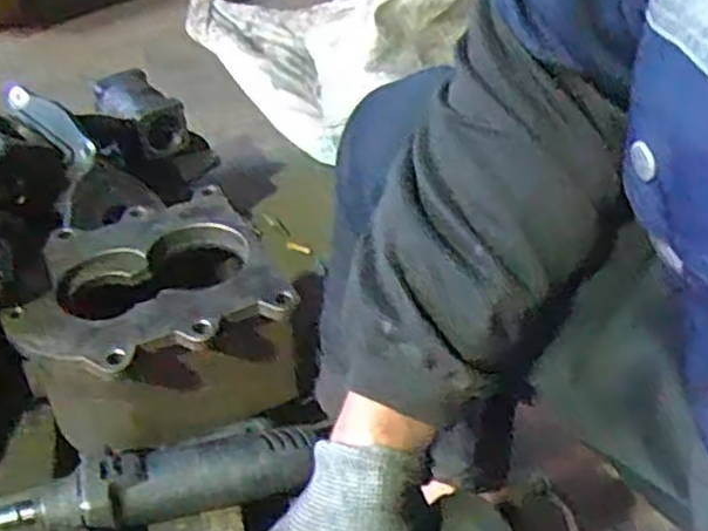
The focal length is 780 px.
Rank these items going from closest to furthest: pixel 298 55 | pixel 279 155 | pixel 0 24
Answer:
pixel 279 155 < pixel 298 55 < pixel 0 24

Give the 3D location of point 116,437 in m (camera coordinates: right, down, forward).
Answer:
(-0.207, 0.150, 0.670)

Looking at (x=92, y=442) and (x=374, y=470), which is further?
(x=92, y=442)

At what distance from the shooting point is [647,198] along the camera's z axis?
28.4 cm

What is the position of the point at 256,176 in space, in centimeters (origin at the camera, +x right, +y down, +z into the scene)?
(-15.8, -14.4, 126.1)

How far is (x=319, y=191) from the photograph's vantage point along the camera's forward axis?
1241 mm

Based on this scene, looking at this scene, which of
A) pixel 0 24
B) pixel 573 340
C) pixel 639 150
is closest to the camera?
pixel 639 150

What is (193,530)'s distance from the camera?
2.134 feet

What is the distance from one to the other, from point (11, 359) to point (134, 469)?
158mm

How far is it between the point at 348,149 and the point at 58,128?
53.4 cm

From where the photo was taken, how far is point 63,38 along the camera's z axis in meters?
1.861

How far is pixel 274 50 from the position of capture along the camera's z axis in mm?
1616

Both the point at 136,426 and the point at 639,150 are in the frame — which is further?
the point at 136,426

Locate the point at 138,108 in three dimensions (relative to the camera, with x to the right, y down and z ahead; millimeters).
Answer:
(-289, -211, 1043)

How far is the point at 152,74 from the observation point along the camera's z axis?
1629 mm

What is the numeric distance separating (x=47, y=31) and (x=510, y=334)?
6.027 ft

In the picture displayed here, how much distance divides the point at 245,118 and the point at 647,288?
1084mm

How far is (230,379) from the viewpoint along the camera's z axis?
2.292 feet

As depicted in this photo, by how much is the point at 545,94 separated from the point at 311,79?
4.064ft

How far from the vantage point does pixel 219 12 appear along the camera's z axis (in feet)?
5.785

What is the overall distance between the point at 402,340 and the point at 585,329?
135 mm

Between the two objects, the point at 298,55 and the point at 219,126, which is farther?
the point at 298,55

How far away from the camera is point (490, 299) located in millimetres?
371
